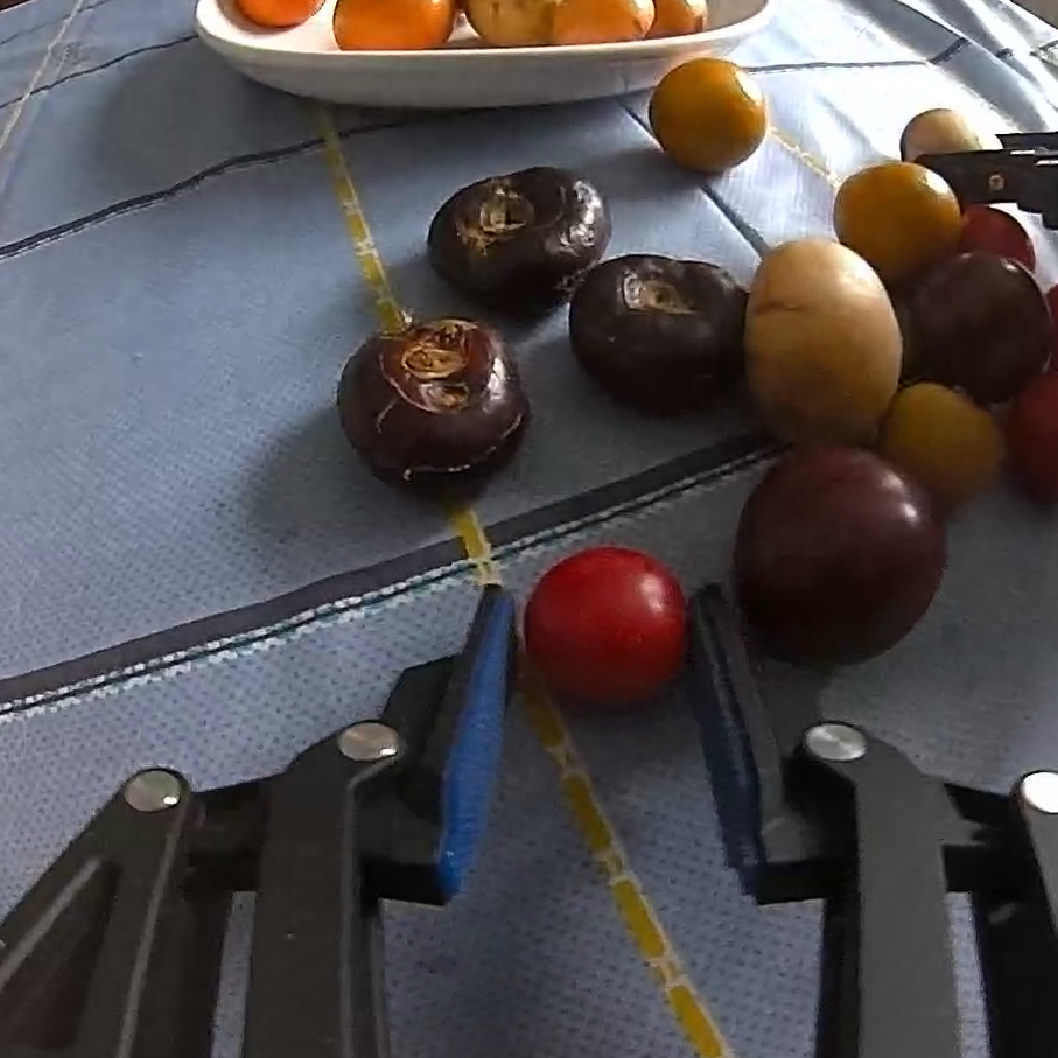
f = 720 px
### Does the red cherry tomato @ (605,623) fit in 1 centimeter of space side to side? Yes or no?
No.

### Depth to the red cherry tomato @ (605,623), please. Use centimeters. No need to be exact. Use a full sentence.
From the lens, the red cherry tomato @ (605,623) is about 11 centimeters away.

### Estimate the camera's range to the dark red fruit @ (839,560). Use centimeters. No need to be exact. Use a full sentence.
The range from the camera to the dark red fruit @ (839,560) is 11 centimeters.

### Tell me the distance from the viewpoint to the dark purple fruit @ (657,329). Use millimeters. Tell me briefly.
The dark purple fruit @ (657,329) sits 153 millimeters from the camera.

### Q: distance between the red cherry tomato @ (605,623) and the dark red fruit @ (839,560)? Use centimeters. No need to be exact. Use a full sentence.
Measured in 3D, the distance from the red cherry tomato @ (605,623) to the dark red fruit @ (839,560) is 4 centimeters.

